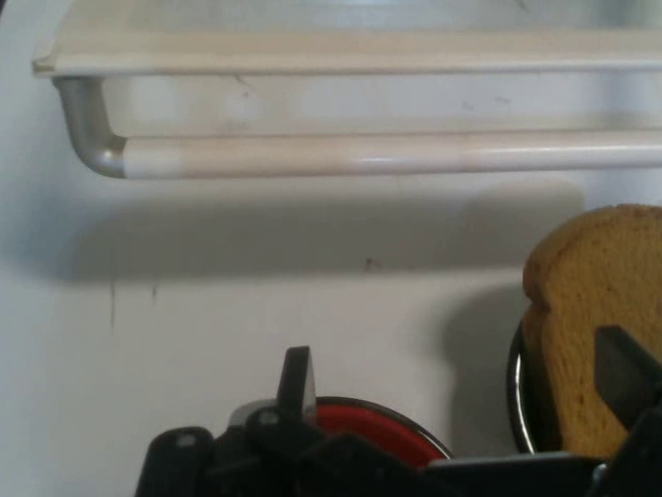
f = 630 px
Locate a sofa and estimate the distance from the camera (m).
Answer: Can't see any sofa.
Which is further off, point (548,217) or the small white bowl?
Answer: Not in frame.
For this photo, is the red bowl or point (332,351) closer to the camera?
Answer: The red bowl.
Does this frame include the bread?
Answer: Yes.
